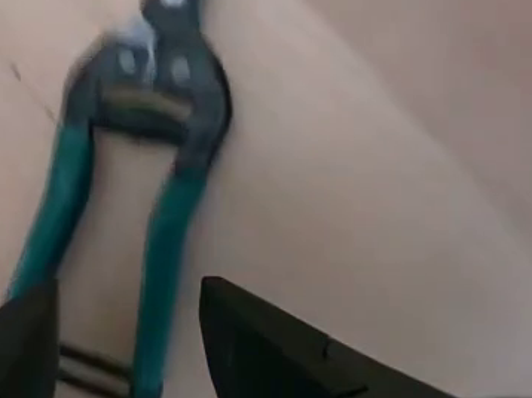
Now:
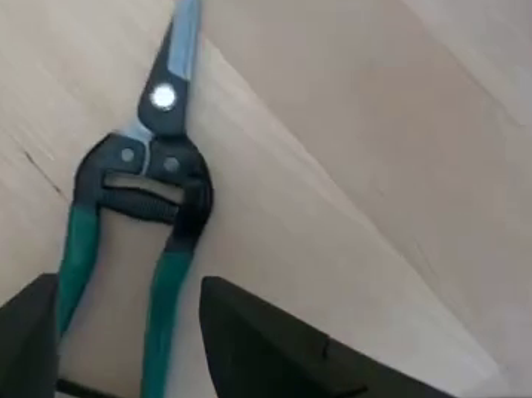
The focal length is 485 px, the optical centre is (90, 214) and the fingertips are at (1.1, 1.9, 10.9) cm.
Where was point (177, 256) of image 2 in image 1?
[184, 188]
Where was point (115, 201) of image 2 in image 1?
[111, 119]
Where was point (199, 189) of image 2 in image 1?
[214, 101]
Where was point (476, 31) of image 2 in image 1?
out of view
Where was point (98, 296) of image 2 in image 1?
[92, 228]
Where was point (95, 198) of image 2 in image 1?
[89, 117]
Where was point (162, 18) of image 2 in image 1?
out of view
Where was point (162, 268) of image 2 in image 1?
[165, 203]
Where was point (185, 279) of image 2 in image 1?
[195, 217]
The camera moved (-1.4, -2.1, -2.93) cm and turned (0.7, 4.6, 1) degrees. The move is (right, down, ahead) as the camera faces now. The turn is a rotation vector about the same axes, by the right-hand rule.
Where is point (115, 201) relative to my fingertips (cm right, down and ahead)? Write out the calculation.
In image 1: (111, 119)
Lens distortion: small
With the camera's turn undone = (111, 119) rotated by (-0.7, -4.6, -1) degrees = (70, 125)
Parallax in y = 125 - 201 = -76 px
Pixels from centre = 125 - 214 = -89 px
Depth = (focal length * move down - pixels from centre * move ahead) / parallax = (485 * (-2.1) - (-89) * (-2.93)) / (-76) = (-1018.5 - 260.77) / (-76) = -1279.27 / (-76) = 16.8 cm
Right of the camera = (x - centre x) * depth / focal length = (115 - 90) * 16.8 / 485 = 0.9 cm
Down from the camera = (y - centre y) * depth / focal length = (201 - 214) * 16.8 / 485 = -0.5 cm
Offset = (right, down, depth) - fingertips = (0.9, -0.5, 16.8) - (1.1, 1.9, 10.9) = (-0.2, -2.4, 5.9) cm
Would the fingertips close on that exact spot? no
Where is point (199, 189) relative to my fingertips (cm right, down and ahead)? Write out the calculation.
In image 1: (214, 101)
Lens distortion: small
With the camera's turn undone = (214, 101) rotated by (-0.7, -4.6, -1) degrees = (171, 107)
Parallax in y = 107 - 189 = -82 px
Pixels from centre = 107 - 214 = -107 px
Depth = (focal length * move down - pixels from centre * move ahead) / parallax = (485 * (-2.1) - (-107) * (-2.93)) / (-82) = (-1018.5 - 313.51) / (-82) = -1332.01 / (-82) = 16.2 cm
Right of the camera = (x - centre x) * depth / focal length = (199 - 90) * 16.2 / 485 = 3.6 cm
Down from the camera = (y - centre y) * depth / focal length = (189 - 214) * 16.2 / 485 = -0.8 cm
Offset = (right, down, depth) - fingertips = (3.6, -0.8, 16.2) - (1.1, 1.9, 10.9) = (2.5, -2.7, 5.3) cm
Would the fingertips close on that exact spot? no
